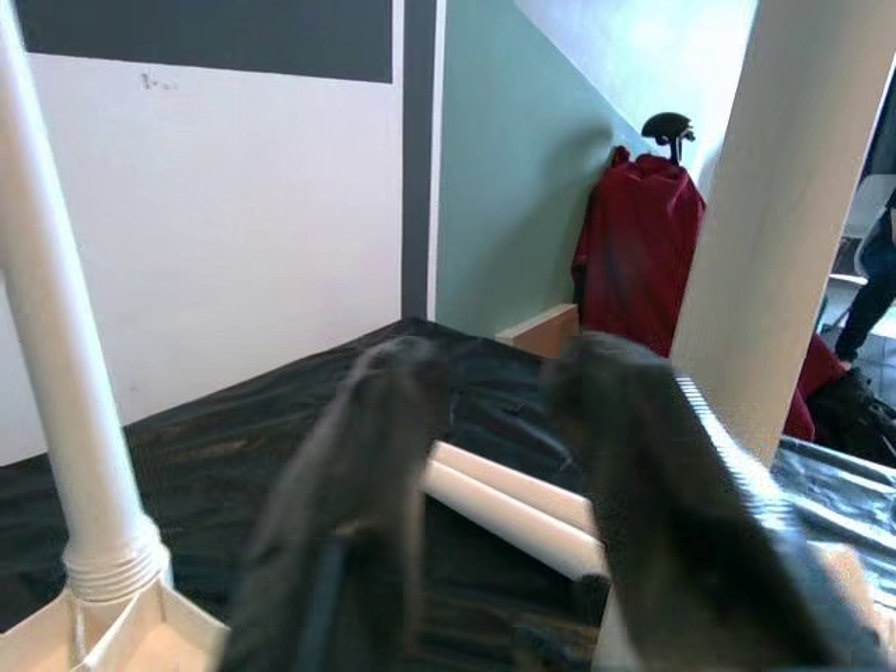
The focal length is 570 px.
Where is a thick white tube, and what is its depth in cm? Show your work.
Pixel: (539, 535)
Endpoints: (506, 541), (525, 504)
Size in pixels = √((525 - 506)² + (541 - 504)²) = 42 px
True size ≈ 3.5 cm
Depth = focal length · true size / size in pixels = 570 · 3.5 / 42 = 47.5 cm
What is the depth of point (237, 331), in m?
0.840
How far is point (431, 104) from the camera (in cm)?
105.4
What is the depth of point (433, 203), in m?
1.121
